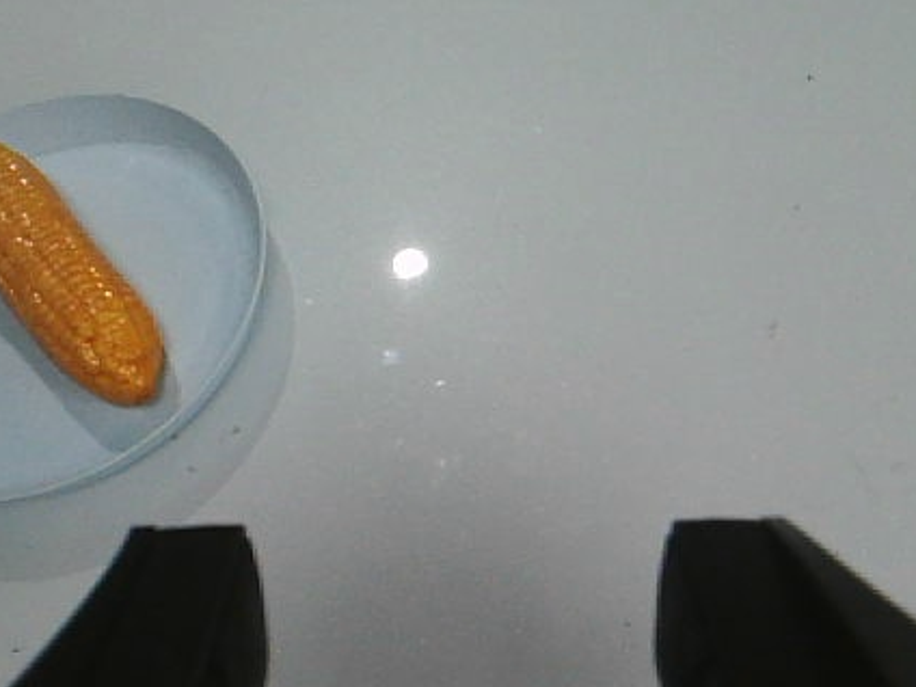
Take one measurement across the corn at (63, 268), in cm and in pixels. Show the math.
Actual span: about 3.8 cm
Edge pixels: (15, 310), (94, 243)
Span in the image = sqrt((94 - 15)^2 + (310 - 243)^2) = 104 px
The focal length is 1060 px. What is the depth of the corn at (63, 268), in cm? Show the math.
Distance = focal length * actual span / span in the image = 1060 * 3.8 / 104 = 38.7 cm
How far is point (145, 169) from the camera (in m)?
0.462
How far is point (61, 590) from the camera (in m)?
0.376
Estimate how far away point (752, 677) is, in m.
0.088
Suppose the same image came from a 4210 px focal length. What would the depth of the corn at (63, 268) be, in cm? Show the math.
Distance = focal length * actual span / span in the image = 4210 * 3.8 / 104 = 153.8 cm
